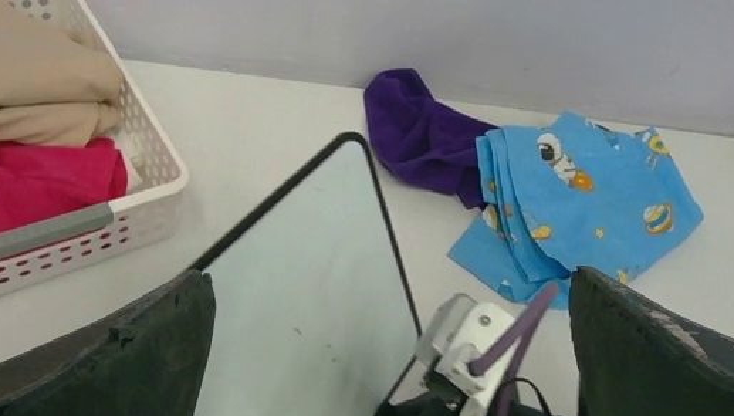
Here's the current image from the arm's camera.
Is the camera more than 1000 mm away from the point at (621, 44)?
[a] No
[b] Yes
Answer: a
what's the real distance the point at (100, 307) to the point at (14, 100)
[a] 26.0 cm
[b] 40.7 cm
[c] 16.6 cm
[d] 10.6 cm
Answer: c
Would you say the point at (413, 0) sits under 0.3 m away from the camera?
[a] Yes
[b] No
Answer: b
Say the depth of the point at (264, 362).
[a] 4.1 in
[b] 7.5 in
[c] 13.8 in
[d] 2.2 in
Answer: c
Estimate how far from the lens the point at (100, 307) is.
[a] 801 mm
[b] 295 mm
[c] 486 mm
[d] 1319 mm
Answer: c
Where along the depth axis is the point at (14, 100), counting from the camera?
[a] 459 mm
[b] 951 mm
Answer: a
